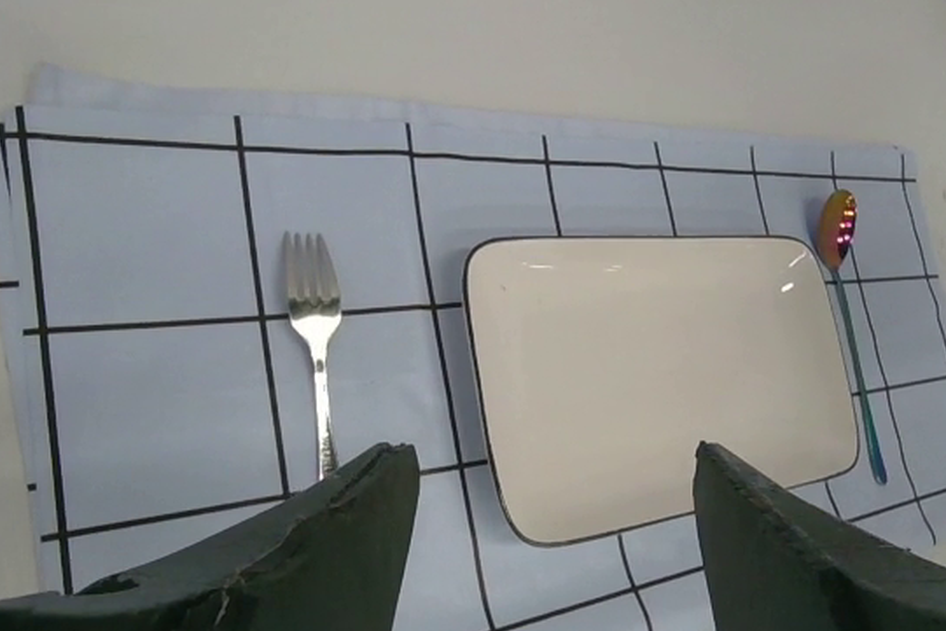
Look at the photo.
true width of the plate seen at (x=626, y=352):
155mm
farthest of the silver fork seen at (x=312, y=278) and the plate seen at (x=626, y=352):
the plate
the spoon seen at (x=840, y=212)–the plate seen at (x=626, y=352) distance:
207mm
